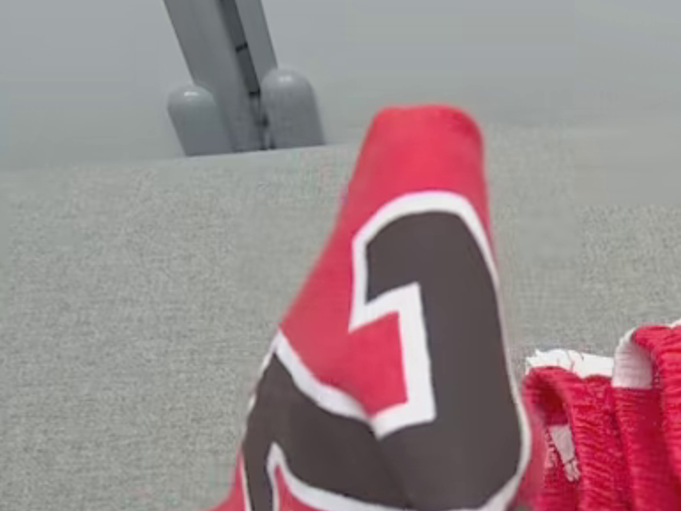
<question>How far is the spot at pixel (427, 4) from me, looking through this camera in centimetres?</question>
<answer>62.7 cm.</answer>
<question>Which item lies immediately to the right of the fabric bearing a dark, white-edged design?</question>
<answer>Gathered red fabric with white parts</answer>
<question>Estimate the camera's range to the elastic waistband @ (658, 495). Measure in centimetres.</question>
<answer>23.1 cm.</answer>
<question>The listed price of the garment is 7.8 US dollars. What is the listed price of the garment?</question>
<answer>7.8 US dollars</answer>
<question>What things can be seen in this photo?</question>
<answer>The photo shows red fabric with a black and white design, gathered red and white fabric, a grey textured surface and an upright grey piece with rounded ends.</answer>
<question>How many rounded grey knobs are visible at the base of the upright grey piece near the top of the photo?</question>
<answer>There are two rounded grey knobs.</answer>
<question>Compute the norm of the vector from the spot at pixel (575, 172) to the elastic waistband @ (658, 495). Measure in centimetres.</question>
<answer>19.4 cm.</answer>
